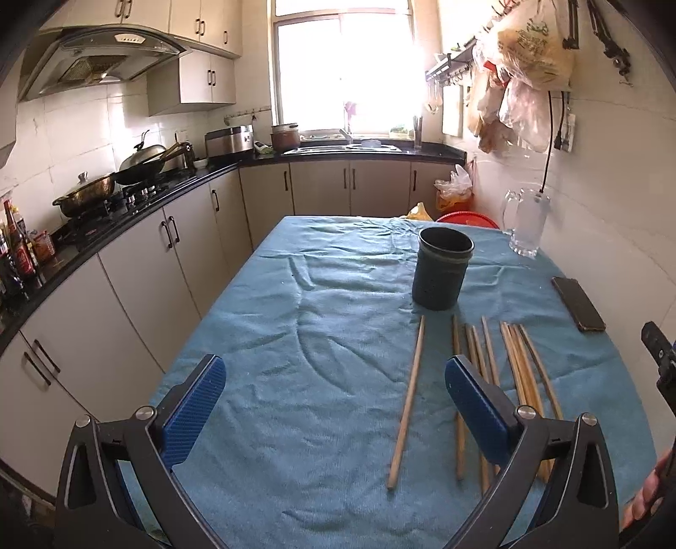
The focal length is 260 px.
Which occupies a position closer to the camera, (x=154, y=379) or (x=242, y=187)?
(x=154, y=379)

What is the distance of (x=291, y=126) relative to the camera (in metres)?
1.624

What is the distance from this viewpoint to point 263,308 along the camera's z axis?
379mm

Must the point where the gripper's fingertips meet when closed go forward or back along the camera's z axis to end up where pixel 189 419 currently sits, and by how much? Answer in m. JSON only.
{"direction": "back", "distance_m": 0.058}

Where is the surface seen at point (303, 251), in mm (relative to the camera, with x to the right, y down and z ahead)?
(-67, -61, 522)

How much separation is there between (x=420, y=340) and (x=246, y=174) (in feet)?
5.194

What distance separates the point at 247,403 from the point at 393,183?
147.3 cm

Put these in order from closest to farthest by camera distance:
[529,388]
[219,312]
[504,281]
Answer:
1. [529,388]
2. [219,312]
3. [504,281]

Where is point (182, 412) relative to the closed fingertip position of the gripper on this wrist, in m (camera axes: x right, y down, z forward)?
(-0.052, 0.010, -0.061)

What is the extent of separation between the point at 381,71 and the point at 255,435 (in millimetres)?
2266

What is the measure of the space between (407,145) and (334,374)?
6.349 ft

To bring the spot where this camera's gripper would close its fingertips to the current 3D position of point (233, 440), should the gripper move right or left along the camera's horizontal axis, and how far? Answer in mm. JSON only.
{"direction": "left", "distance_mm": 101}

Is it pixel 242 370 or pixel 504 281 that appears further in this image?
pixel 504 281

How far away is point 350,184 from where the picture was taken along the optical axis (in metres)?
1.495

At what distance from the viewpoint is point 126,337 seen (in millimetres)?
717

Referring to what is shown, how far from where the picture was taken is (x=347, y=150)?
144.1 centimetres

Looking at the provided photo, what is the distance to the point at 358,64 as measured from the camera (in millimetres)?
1514

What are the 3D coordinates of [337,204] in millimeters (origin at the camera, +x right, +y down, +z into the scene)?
(9, -483, 1583)

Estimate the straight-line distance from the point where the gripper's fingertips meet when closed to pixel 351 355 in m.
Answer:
0.182

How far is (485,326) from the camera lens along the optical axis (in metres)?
0.326

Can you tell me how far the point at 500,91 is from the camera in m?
0.655

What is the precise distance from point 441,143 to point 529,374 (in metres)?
1.909

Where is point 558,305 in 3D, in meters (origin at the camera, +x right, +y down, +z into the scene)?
(0.413, 0.044, 0.351)

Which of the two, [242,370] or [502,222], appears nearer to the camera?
[242,370]

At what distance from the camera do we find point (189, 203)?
106.9 centimetres

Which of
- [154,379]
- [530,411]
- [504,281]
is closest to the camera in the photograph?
[530,411]

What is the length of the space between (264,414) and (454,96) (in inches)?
72.24
